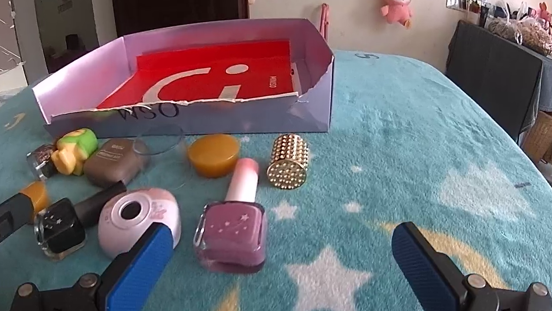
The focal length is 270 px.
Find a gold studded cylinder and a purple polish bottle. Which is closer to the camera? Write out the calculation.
Gold studded cylinder: pixel (289, 166), depth ≈ 16.2 cm
Purple polish bottle: pixel (233, 229), depth ≈ 12.3 cm
Depths: 12.3 < 16.2
Closer to the camera: purple polish bottle
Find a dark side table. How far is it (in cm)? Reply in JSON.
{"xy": [497, 77], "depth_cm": 84.1}
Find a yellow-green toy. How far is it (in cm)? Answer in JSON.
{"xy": [74, 150], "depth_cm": 16.8}
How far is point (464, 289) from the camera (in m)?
0.057
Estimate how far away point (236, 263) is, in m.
0.120
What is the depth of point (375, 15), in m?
1.153
